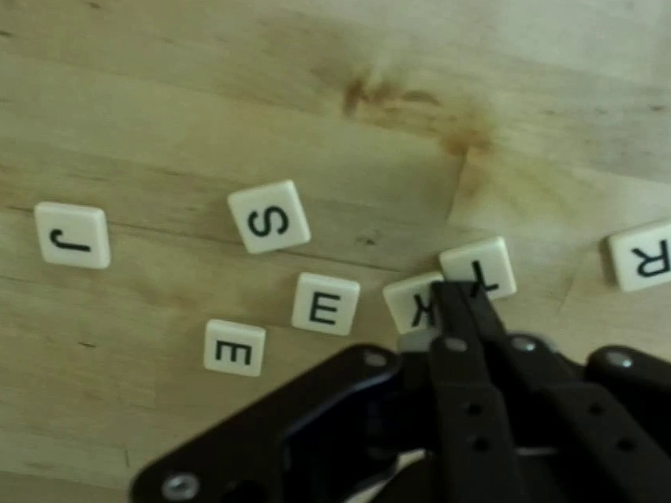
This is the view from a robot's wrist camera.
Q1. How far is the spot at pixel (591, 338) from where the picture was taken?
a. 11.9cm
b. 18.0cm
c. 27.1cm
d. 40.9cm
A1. b. 18.0cm

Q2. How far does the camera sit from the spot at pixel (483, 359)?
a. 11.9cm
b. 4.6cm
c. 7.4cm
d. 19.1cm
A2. a. 11.9cm

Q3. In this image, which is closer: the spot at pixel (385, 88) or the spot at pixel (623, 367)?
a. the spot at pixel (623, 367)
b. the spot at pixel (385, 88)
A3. a. the spot at pixel (623, 367)

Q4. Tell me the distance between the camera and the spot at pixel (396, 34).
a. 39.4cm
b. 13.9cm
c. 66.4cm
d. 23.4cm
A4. b. 13.9cm

